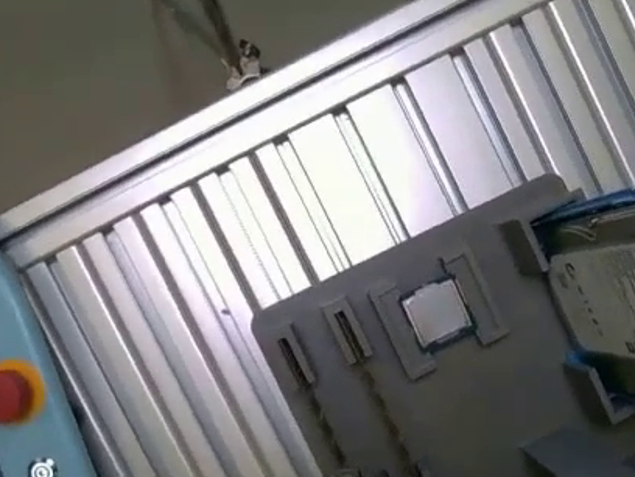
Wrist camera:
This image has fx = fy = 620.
Operator: To put the red button at pixel (0, 392) on the opposite side of the square silver processor chip at pixel (436, 312) in the camera's view, should it be moved left or right?
Robot: right
Operator: Counting sideways only, which of the square silver processor chip at pixel (436, 312) or the red button at pixel (0, 392) sits farther from the left side of the frame?
Robot: the square silver processor chip
